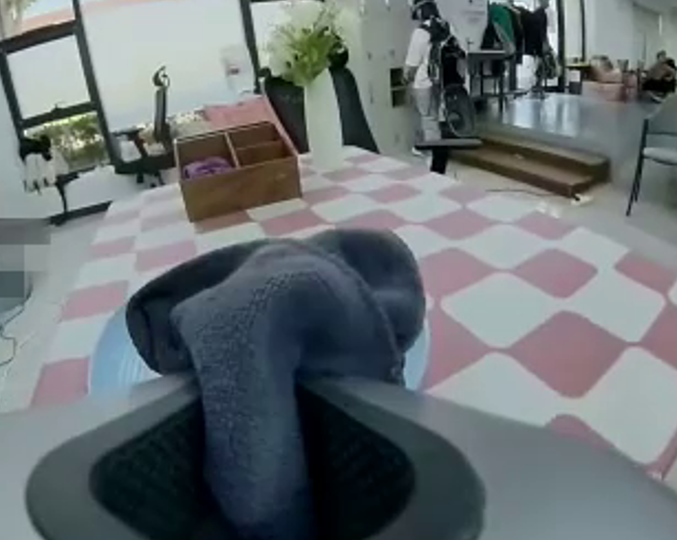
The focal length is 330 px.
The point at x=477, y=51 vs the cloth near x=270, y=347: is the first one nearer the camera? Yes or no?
no
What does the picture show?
A gripper holds a dark grey cloth over a blue plate on a table with a pink and white checkered covering, with a wooden box and a vase of flowers behind it.
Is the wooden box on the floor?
No, the wooden box is on the table.
